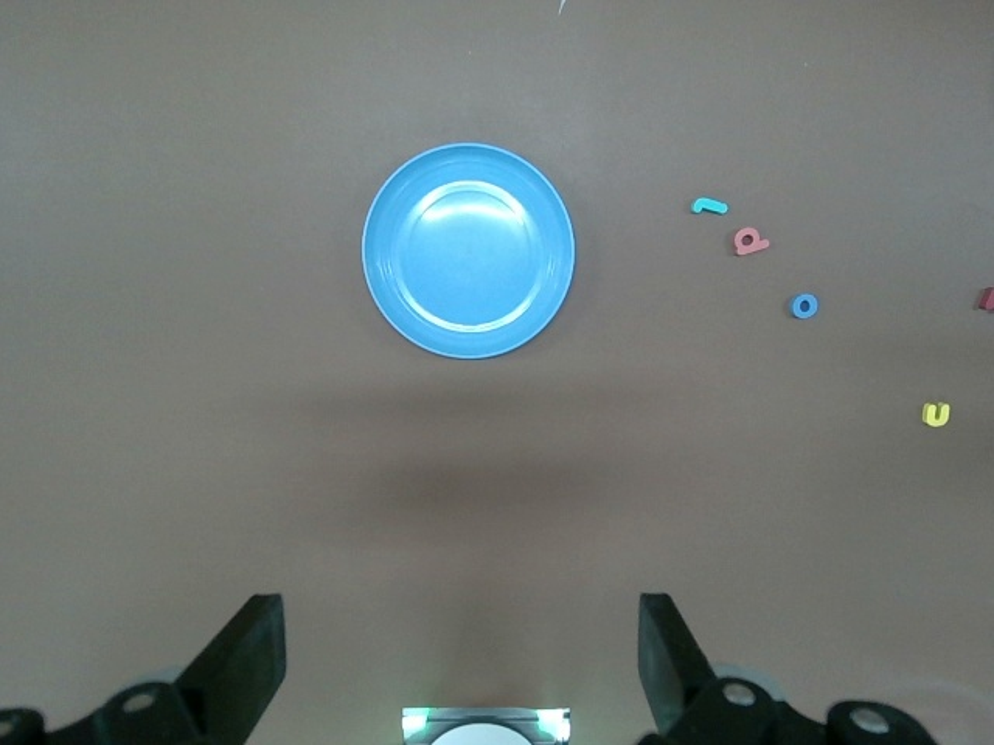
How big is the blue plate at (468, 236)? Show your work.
Actual size: about 19.8 cm
Edges: (468, 143), (468, 357)
Size in pixels = 357 - 143 = 214 px
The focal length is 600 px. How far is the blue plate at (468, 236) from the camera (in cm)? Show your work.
Distance = focal length * actual size / size in pixels = 600 * 19.8 / 214 = 55.5 cm
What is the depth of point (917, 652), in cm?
69.0
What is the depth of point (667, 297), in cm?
59.8
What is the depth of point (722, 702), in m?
0.102
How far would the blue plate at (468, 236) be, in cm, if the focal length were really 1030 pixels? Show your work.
Distance = focal length * actual size / size in pixels = 1030 * 19.8 / 214 = 95.3 cm
